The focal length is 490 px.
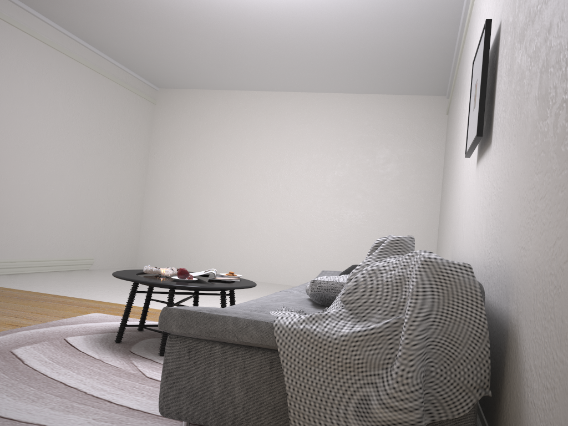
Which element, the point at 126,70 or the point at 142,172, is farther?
the point at 142,172

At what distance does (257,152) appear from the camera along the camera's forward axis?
8.32m

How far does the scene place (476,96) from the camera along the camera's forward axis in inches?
99.7

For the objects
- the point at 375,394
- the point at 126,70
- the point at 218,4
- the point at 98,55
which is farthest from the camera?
the point at 126,70

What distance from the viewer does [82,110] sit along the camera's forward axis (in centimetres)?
699

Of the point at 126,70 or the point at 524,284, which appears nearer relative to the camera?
the point at 524,284

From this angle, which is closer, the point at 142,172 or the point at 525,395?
the point at 525,395

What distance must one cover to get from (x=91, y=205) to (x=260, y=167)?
8.84 feet

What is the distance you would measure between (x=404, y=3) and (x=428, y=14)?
35 centimetres

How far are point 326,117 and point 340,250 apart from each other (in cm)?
220

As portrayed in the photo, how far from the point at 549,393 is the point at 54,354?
2.55m

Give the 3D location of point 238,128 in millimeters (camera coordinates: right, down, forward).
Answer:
(-1124, -1452, 8436)

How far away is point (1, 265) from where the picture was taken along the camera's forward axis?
5809 mm

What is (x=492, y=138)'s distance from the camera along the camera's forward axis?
2280 mm

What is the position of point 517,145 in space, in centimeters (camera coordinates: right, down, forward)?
(72, -23, 166)

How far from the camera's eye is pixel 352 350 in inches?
60.7

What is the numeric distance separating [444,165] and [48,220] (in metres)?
5.59

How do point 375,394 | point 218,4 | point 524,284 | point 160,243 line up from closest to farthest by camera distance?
point 524,284 < point 375,394 < point 218,4 < point 160,243

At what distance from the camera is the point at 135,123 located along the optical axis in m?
8.27

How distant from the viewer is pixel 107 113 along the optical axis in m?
7.55

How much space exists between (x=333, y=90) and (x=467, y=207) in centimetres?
519

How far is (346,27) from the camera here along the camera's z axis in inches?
219

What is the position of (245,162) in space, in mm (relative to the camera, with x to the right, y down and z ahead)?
(-990, -872, 8357)
